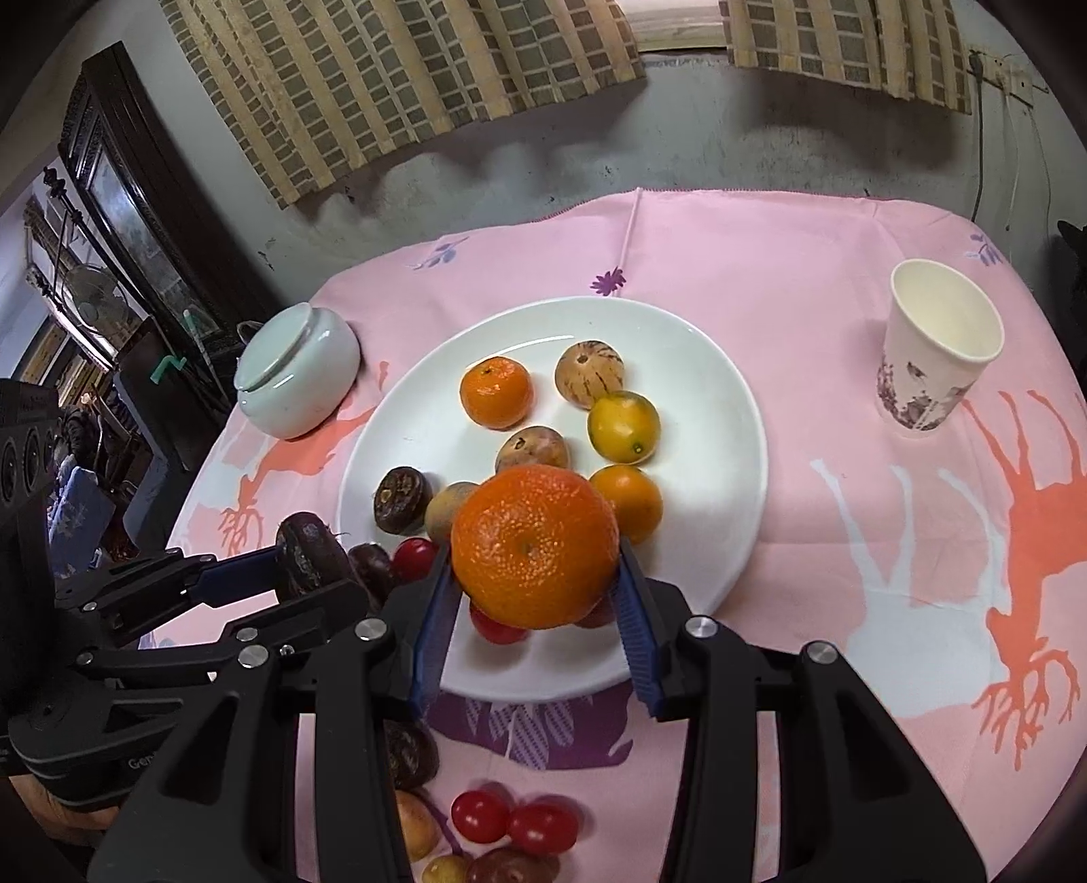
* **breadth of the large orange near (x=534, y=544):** 4.4 cm.
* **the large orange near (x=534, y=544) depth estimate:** 10.0 cm.
